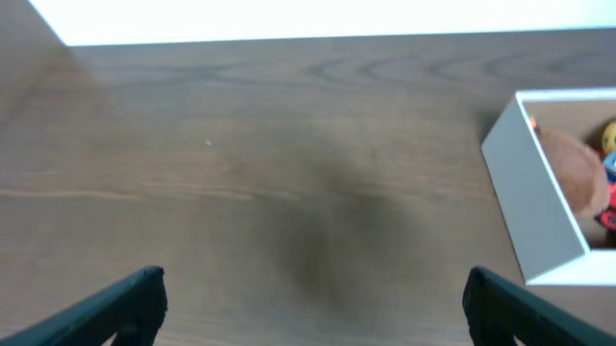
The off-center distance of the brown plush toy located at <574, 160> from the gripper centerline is 25.8 cm right.
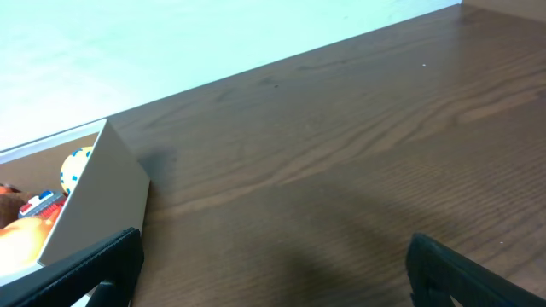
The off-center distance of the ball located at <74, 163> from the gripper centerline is 20.6 cm left.
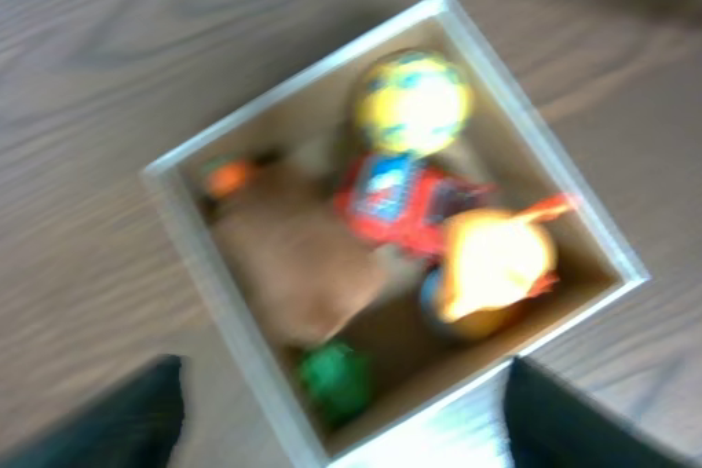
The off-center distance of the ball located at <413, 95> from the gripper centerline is 4.4 cm right.
